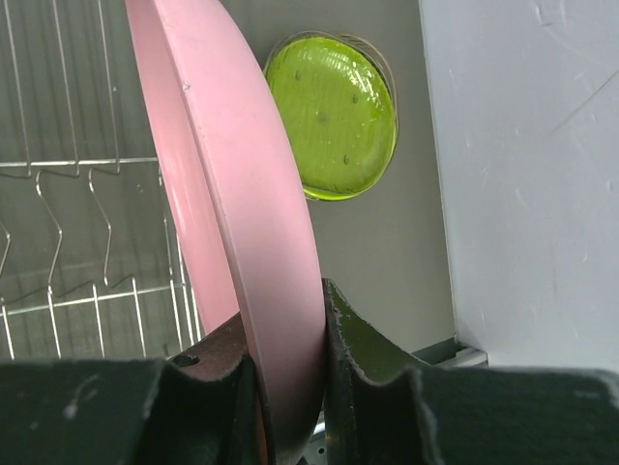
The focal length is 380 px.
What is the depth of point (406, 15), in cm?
44.6
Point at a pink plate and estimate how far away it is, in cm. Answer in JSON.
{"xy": [228, 169], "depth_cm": 7.9}
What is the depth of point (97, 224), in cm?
32.2
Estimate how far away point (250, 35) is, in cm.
37.0
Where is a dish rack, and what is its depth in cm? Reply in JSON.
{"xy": [95, 285], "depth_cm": 32.3}
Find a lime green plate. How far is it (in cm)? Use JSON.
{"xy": [334, 99], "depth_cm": 37.0}
